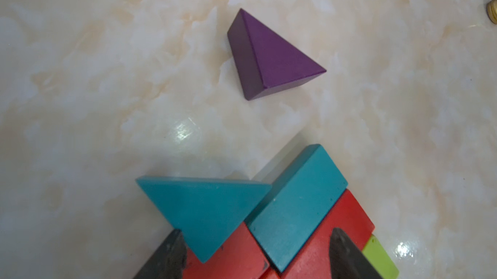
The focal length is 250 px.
Tell the distance of the fingers tips to the teal triangle located at (204, 214).

2.5 cm

